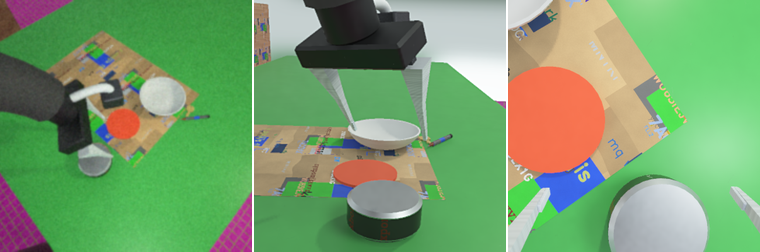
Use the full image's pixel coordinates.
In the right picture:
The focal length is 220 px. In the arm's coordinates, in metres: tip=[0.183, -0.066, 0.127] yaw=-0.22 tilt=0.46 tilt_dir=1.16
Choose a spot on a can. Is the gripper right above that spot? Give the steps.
Can: at (657, 229)
Spot straight below the gripper: (624, 171)
Offset right in the picture ≈ 0.023 m
Offset up in the picture ≈ -0.041 m
Picture right, in the arm's axes = (cos(yaw), sin(yaw)) = (cos(-0.22), sin(-0.22)) = (0.976, -0.218)
Picture up, in the arm's axes = (-sin(yaw), cos(yaw)) = (0.218, 0.976)
Move = offset right × picture right + offset up × picture up = 0.023 × (0.976, -0.218) + (-0.041) × (0.218, 0.976) = (0.014, -0.045) m
Goal = tip + move = (0.183, -0.066) + (0.014, -0.045) = (0.197, -0.111) m
Distance to move = √(0.014² + (-0.045)²) = 0.047 m
Lined up (within 0.02 m)? 0.047 ≥ 0.02, so no
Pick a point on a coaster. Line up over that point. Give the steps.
Coaster: at (549, 119)
Spot straight below the gripper: (624, 171)
Offset right in the picture ≈ -0.068 m
Offset up in the picture ≈ 0.048 m
Picture right, in the arm's axes = (cos(yaw), sin(yaw)) = (cos(-0.22), sin(-0.22)) = (0.976, -0.218)
Picture up, in the arm's axes = (-sin(yaw), cos(yaw)) = (0.218, 0.976)
Move = offset right × picture right + offset up × picture up = -0.068 × (0.976, -0.218) + 0.048 × (0.218, 0.976) = (-0.056, 0.062) m
Goal = tip + move = (0.183, -0.066) + (-0.056, 0.062) = (0.127, -0.004) m
Distance to move = √((-0.056)² + 0.062²) = 0.084 m
Lined up before moving (within 0.02 m)? 0.084 ≥ 0.02, so no
